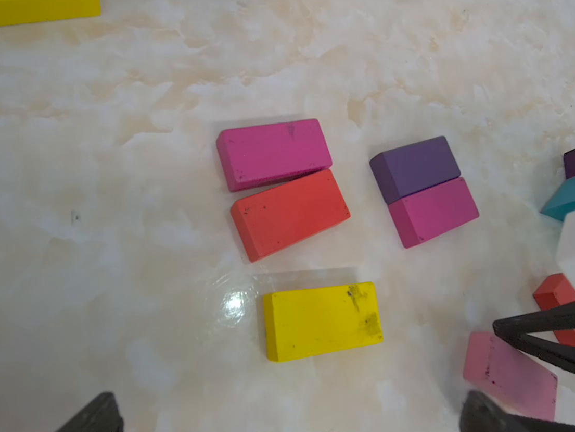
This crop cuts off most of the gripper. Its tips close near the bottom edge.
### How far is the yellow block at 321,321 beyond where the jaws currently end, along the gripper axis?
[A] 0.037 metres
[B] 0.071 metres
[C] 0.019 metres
[B] 0.071 metres

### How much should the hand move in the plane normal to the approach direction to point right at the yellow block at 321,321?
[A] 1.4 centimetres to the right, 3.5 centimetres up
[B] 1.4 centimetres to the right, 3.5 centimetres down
[B] 1.4 centimetres to the right, 3.5 centimetres down

